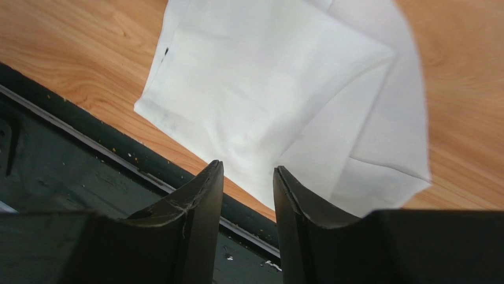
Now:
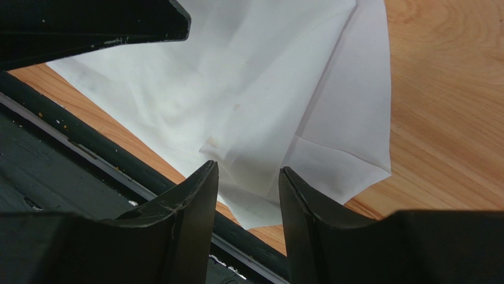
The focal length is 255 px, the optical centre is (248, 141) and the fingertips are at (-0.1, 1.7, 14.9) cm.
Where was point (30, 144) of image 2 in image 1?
[111, 176]
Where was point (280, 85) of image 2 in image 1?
[335, 117]
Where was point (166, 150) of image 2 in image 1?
[236, 174]
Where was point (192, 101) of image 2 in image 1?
[260, 133]
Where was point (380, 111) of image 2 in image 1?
[418, 134]
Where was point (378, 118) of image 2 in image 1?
[417, 140]
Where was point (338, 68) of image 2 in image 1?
[383, 103]
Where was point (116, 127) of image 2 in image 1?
[190, 158]
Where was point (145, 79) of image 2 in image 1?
[218, 118]
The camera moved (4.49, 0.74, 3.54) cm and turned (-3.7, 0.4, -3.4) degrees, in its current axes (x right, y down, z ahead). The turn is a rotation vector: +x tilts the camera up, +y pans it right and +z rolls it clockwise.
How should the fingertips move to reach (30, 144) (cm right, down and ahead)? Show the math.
Match in image 1: (111, 176)
Lens distortion: small
With the camera's turn undone = (111, 176) rotated by (3.7, -0.4, 3.4) degrees = (108, 151)
Parallax in x = 108 - 30 = 78 px
Pixels from centre = 108 - 248 = -140 px
Depth = (focal length * move right - pixels from centre * move ahead) / parallax = (255 * 4.49 - (-140) * 3.54) / 78 = (1144.95 - (-495.6)) / 78 = 1640.55 / 78 = 21.0 cm
Right of the camera ≈ -18.2 cm
Down from the camera ≈ 0.3 cm
Offset = (right, down, depth) - fingertips = (-18.2, 0.3, 21.0) - (-0.1, 1.7, 14.9) = (-18.1, -1.4, 6.1) cm
If I closed now, would that point be between the fingertips? no
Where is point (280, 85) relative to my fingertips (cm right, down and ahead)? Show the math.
Match in image 1: (335, 117)
Lens distortion: small
With the camera's turn undone = (335, 117) rotated by (3.7, -0.4, 3.4) degrees = (335, 106)
Parallax in x = 335 - 280 = 55 px
Pixels from centre = 335 - 248 = 87 px
Depth = (focal length * move right - pixels from centre * move ahead) / parallax = (255 * 4.49 - 87 * 3.54) / 55 = (1144.95 - 307.98) / 55 = 836.97 / 55 = 15.2 cm
Right of the camera = (x - centre x) * depth / focal length = (280 - 248) * 15.2 / 255 = 1.9 cm
Down from the camera = (y - centre y) * depth / focal length = (85 - 141) * 15.2 / 255 = -3.3 cm
Offset = (right, down, depth) - fingertips = (1.9, -3.3, 15.2) - (-0.1, 1.7, 14.9) = (2.0, -5.0, 0.3) cm
If I closed now, would that point be between the fingertips? no
